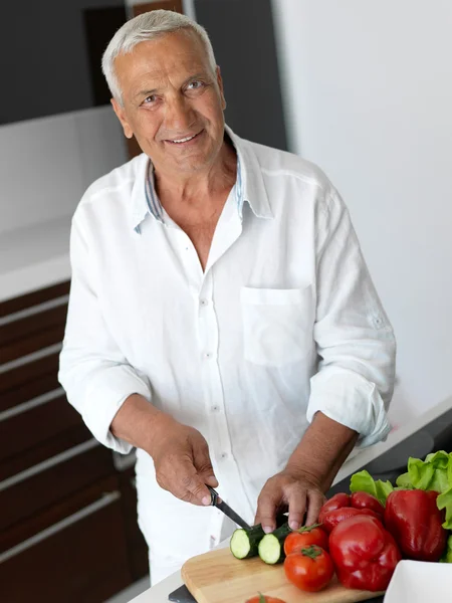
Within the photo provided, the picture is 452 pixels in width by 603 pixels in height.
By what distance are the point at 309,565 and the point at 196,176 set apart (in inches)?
30.5

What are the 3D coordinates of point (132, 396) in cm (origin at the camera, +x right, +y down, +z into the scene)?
(-16, 16, 155)

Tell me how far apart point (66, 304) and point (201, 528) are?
1110mm

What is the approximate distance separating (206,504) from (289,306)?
0.40m

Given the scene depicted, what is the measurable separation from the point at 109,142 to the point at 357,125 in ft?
2.87

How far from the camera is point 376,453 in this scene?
1.44 metres

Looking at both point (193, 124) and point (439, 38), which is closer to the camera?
point (193, 124)

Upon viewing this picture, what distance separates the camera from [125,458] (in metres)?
2.75

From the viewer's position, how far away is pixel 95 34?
9.68 ft

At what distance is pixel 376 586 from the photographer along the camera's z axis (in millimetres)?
1029

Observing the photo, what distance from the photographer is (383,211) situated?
3.18 meters

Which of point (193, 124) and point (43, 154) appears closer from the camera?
point (193, 124)

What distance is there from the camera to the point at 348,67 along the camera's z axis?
10.3 ft

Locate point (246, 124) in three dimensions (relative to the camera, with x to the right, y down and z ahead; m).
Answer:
(0.07, -0.61, 3.17)

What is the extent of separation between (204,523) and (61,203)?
1.80 meters

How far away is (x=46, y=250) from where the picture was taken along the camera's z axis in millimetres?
2715

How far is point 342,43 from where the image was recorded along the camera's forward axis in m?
3.14

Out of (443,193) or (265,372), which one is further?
(443,193)

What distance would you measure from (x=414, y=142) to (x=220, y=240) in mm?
1674

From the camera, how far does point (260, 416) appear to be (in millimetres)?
1612

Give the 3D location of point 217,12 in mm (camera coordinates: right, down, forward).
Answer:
(-29, -984, 3129)

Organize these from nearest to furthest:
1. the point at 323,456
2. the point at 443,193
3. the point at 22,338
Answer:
the point at 323,456 → the point at 22,338 → the point at 443,193

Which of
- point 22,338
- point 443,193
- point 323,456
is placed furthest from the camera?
point 443,193
